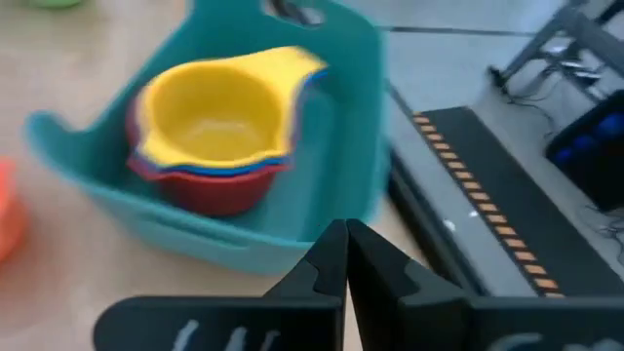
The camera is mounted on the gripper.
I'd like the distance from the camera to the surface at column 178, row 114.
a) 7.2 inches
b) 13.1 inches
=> a
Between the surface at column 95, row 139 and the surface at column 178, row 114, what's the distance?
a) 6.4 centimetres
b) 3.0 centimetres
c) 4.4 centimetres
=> c
